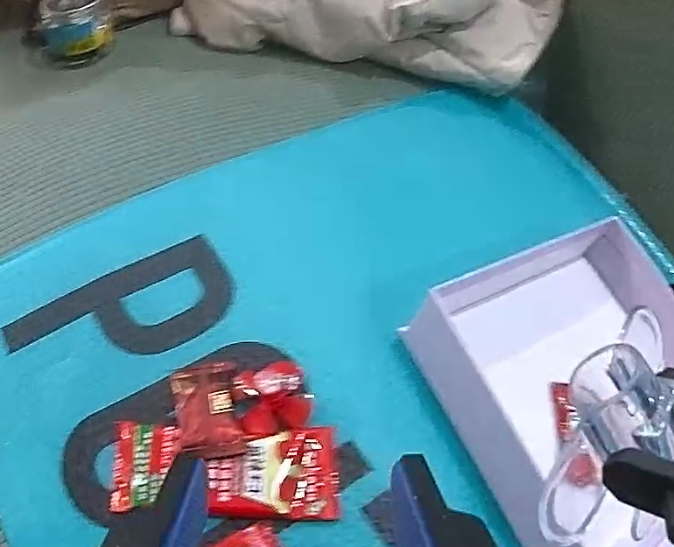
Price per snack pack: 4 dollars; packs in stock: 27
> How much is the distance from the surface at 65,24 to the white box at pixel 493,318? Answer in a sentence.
The 3D distance between the surface at 65,24 and the white box at pixel 493,318 comes to 51.7 cm.
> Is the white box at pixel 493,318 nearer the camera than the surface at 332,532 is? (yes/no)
no
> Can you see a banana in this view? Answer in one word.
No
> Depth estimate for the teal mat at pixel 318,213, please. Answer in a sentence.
The distance between the camera and the teal mat at pixel 318,213 comes out to 43.4 cm.
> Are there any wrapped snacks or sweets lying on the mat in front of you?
Yes, several
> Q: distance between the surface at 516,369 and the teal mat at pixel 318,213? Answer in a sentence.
The distance from the surface at 516,369 to the teal mat at pixel 318,213 is 19.5 cm.
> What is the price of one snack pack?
4 dollars
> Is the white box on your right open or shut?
Open
